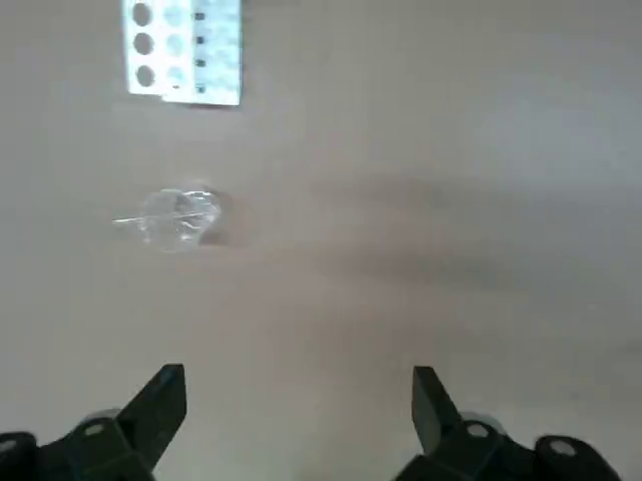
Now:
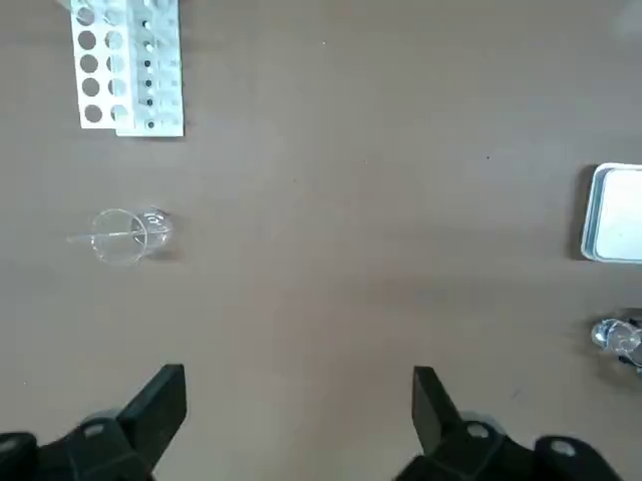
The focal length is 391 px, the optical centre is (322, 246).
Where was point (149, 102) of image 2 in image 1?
[201, 63]
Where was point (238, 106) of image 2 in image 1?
[304, 72]
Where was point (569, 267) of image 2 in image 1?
out of view
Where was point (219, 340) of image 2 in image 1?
[270, 330]
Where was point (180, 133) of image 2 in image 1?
[235, 101]
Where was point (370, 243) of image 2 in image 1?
[442, 232]
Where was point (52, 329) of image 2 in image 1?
[91, 313]
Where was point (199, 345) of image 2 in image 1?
[248, 334]
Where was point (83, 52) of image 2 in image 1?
[135, 2]
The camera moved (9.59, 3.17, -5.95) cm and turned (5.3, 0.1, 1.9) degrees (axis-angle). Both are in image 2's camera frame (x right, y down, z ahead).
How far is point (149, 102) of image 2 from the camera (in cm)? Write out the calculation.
In image 1: (201, 63)
Lens distortion: small
With the camera's turn undone = (201, 63) rotated by (-5.3, -0.1, -1.9) degrees = (200, 109)
Disparity in x = 200 - 149 = 51 px
Pixels from centre = 200 - 322 = -122 px
Depth = (focal length · move right - pixels from centre · move ahead) / disparity = (391 · 9.59 - (-122) · (-5.95)) / 51 = (3749.69 - 725.9) / 51 = 3023.79 / 51 = 59.3 cm
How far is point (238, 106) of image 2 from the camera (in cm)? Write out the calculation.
In image 1: (304, 72)
Lens distortion: small
With the camera's turn undone = (304, 72) rotated by (-5.3, -0.1, -1.9) degrees = (299, 114)
Disparity in x = 299 - 238 = 61 px
Pixels from centre = 299 - 322 = -23 px
Depth = (focal length · move right - pixels from centre · move ahead) / disparity = (391 · 9.59 - (-23) · (-5.95)) / 61 = (3749.69 - 136.85) / 61 = 3612.84 / 61 = 59.2 cm
